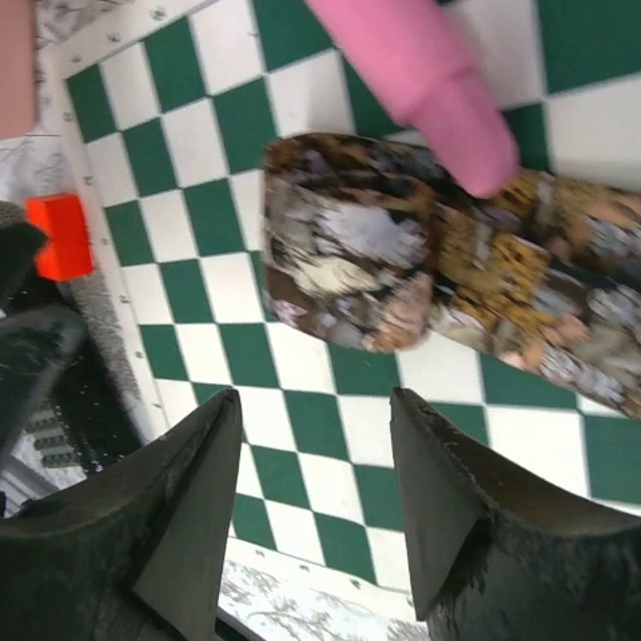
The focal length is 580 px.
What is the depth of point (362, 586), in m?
0.32
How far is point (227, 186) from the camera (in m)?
0.28
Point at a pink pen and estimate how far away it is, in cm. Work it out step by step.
Location: (397, 39)
Edges: (385, 108), (466, 46)
Apparent span = √((466 - 385)² + (108 - 46)²) = 102 px
Physical span ≈ 3.1 cm
Distance from the camera = focal length × physical span / apparent span = 580 × 3.1 / 102 = 17.6 cm
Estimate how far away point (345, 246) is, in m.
0.19
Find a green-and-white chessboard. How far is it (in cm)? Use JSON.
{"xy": [629, 79], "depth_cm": 17.0}
